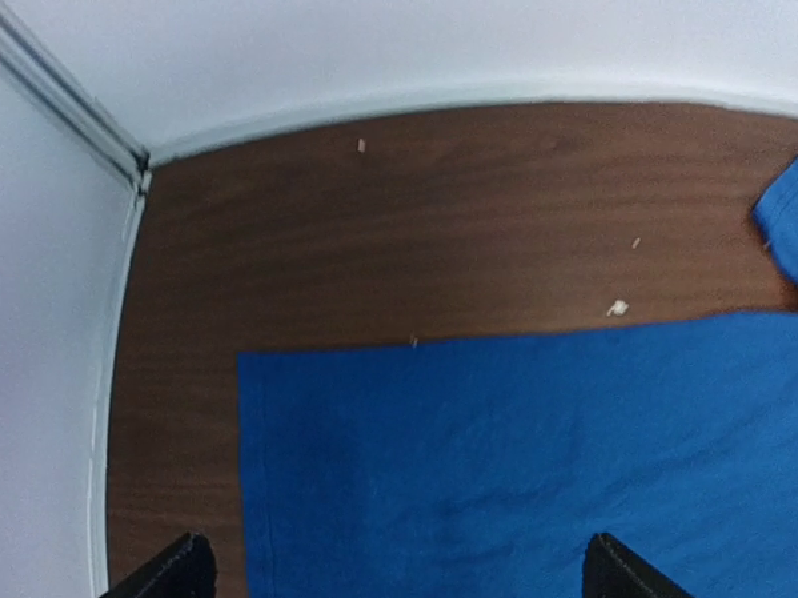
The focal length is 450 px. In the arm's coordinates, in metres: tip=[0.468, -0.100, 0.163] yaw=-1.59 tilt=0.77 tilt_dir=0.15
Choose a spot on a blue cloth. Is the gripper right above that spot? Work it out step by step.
Blue cloth: at (430, 485)
Going straight down, the gripper lands at: (443, 516)
Error right in the image ~ -0.006 m
Error up in the image ~ 0.018 m
Image right, in the arm's axes = (cos(yaw), sin(yaw)) = (cos(-1.59), sin(-1.59)) = (-0.019, -1.000)
Image up, in the arm's axes = (-sin(yaw), cos(yaw)) = (1.000, -0.019)
Move = error right * image right + error up * image up = -0.006 * (-0.019, -1.000) + 0.018 * (1.000, -0.019) = (0.018, 0.006) m
New position = tip + move = (0.468, -0.100) + (0.018, 0.006) = (0.486, -0.094) m
Length of the move = sqrt(0.018**2 + 0.006**2) = 0.019 m
Lined up (within 0.02 m)? 0.019 < 0.02, so yes
